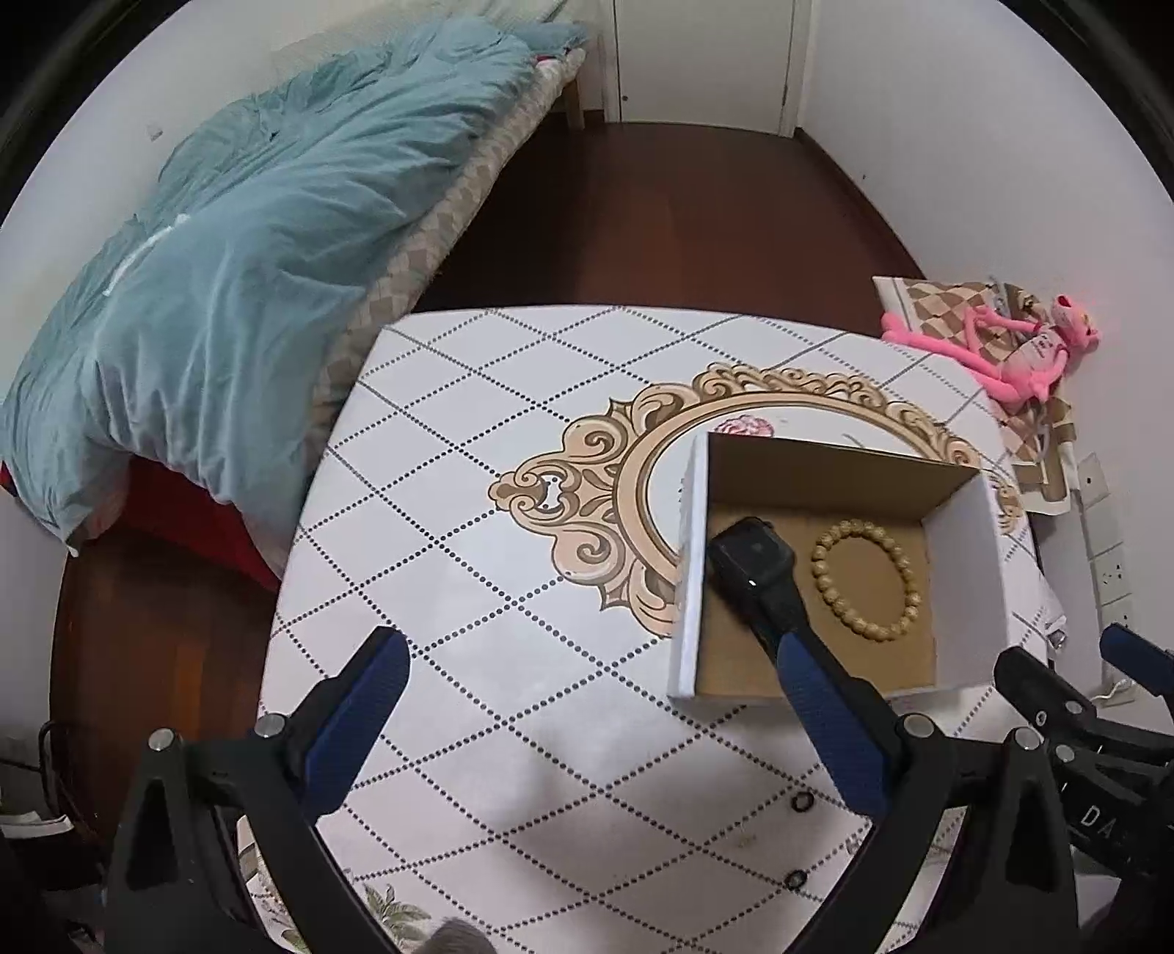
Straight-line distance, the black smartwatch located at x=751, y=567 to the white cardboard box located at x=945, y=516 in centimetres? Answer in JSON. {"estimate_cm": 15.2}
